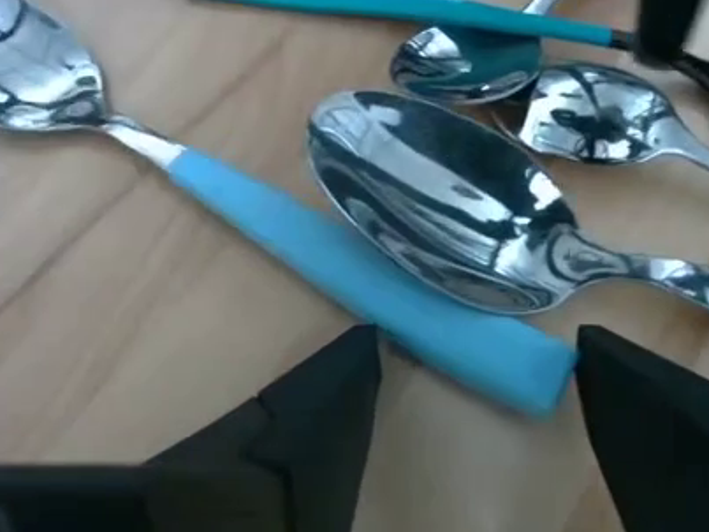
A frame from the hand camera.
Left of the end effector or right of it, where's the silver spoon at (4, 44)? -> Left!
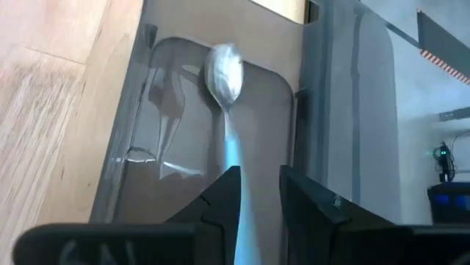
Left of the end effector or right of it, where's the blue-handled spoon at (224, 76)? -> Left!
